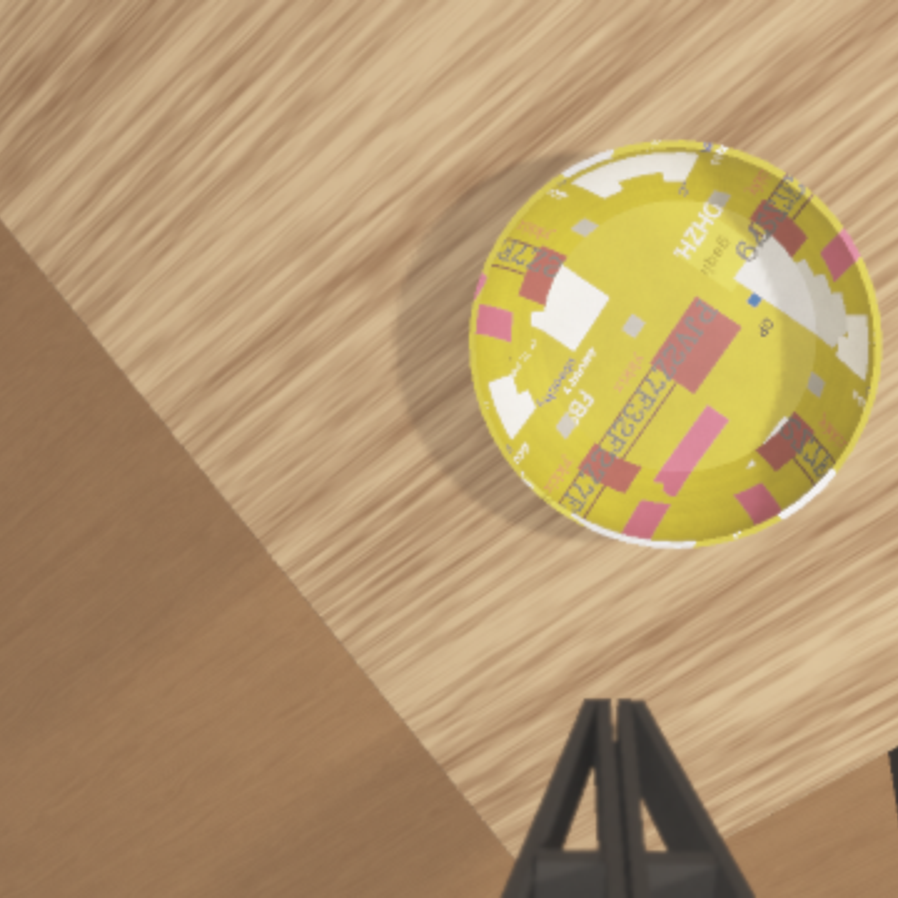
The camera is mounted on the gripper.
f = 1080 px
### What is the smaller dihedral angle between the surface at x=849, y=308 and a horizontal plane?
approximately 57°

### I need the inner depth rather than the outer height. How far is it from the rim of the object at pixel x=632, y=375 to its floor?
approximately 25 millimeters

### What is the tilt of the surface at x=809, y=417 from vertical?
approximately 41°

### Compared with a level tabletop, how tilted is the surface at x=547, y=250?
approximately 51°

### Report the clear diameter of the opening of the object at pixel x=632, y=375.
approximately 119 millimeters

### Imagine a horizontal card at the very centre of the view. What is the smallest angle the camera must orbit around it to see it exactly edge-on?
approximately 67°

